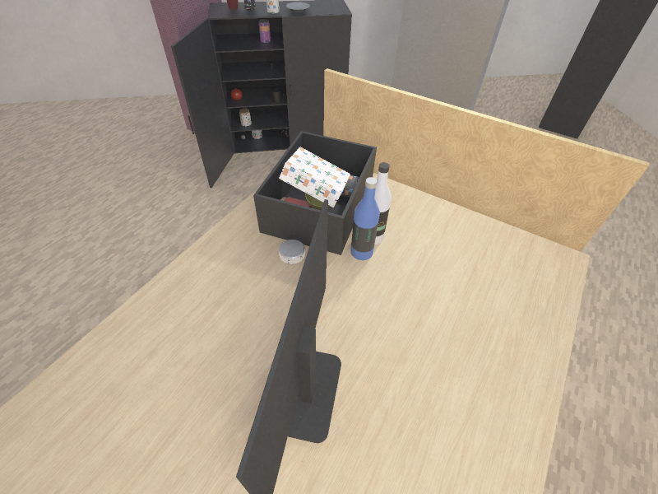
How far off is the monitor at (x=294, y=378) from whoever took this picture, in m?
0.75 meters
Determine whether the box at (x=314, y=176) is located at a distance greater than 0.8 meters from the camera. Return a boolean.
true
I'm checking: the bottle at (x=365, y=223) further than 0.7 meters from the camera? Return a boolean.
true
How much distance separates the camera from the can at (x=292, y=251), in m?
1.21 meters
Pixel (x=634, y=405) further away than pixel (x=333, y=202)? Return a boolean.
true
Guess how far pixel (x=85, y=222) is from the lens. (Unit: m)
2.37 meters
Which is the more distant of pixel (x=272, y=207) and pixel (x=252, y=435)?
pixel (x=272, y=207)
